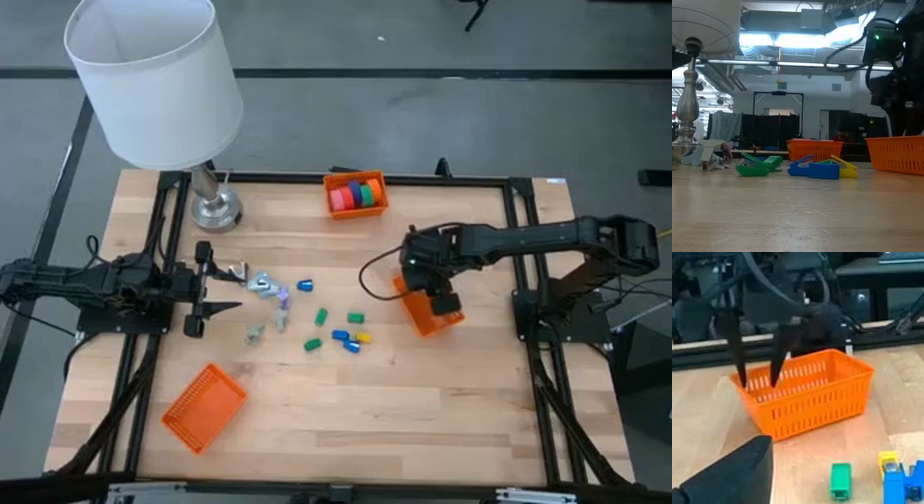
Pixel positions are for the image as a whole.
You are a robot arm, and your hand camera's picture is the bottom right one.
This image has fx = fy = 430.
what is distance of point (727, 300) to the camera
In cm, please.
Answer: Estimated at 45.9 cm.
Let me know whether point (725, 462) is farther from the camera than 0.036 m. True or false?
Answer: True
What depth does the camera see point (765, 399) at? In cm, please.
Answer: Somewhere near 58.8 cm.
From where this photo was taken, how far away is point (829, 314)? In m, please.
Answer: Roughly 0.490 m.
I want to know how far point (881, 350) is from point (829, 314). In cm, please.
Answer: That's roughly 28.8 cm.
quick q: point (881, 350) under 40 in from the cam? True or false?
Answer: True
